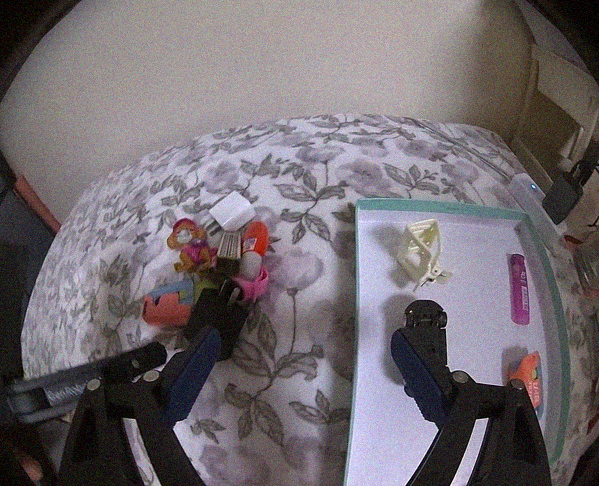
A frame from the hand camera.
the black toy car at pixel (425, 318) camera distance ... 15.1 cm
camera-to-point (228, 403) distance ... 16.4 cm
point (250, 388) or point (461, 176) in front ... Point (250, 388)
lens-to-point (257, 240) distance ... 21.5 cm
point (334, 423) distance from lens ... 14.6 cm
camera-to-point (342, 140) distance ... 32.4 cm
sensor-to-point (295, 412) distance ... 15.5 cm
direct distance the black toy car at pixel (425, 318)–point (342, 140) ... 29.3 cm
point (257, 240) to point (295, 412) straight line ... 15.6 cm
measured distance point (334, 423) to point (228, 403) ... 9.0 cm
